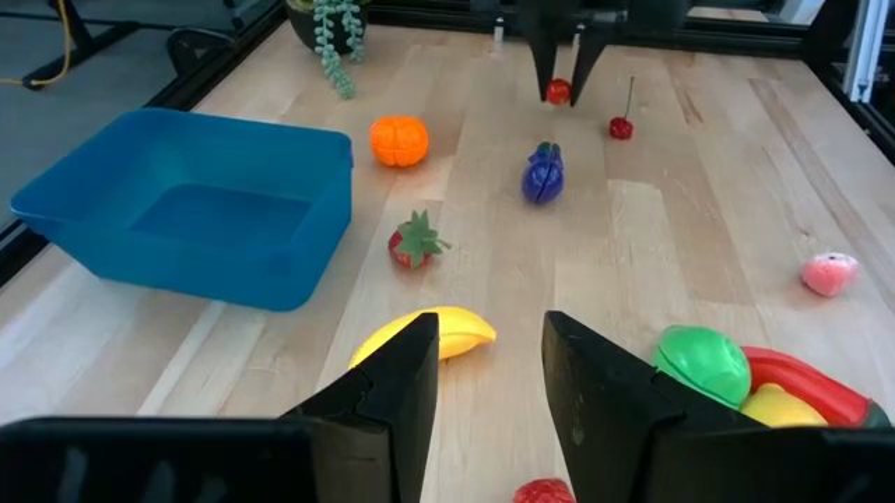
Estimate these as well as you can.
How much farther forward along the gripper's pointing direction is the purple eggplant than the fingertips?
=> 26.8cm
Does the TCP fall short of the yellow banana after 30cm along its heading?
=> No
Are the gripper and the purple eggplant aligned to within 4.4cm?
=> No
The gripper needs to line up with the yellow banana; what side-to-side move does that take?
=> Left: 0.6cm
